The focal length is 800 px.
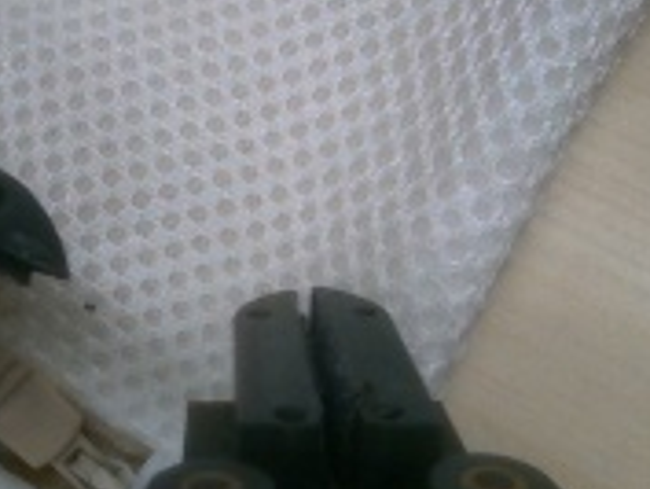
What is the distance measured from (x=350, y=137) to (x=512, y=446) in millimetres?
47

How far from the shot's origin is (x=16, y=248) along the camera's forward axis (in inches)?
3.47

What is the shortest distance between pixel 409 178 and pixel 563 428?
0.04 m

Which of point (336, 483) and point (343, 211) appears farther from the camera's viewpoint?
point (343, 211)

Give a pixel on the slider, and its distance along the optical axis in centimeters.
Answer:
[31,413], 10.7 centimeters

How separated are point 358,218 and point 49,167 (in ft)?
0.15

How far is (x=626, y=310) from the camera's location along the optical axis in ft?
0.36

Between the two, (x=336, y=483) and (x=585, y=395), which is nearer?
(x=336, y=483)

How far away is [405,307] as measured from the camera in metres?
0.10

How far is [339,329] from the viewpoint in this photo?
0.08m

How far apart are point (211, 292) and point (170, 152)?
2.2 centimetres

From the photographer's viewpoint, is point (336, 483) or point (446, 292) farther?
point (446, 292)

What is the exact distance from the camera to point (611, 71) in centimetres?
11.4

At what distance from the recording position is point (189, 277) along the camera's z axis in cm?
11.2

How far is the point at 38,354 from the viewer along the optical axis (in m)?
0.11

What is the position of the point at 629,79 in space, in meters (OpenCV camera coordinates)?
(0.040, -0.022, 0.114)

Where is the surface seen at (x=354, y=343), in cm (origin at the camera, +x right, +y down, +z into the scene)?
(0.3, 1.0, 8.0)

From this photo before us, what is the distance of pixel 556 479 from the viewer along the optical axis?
0.350 feet
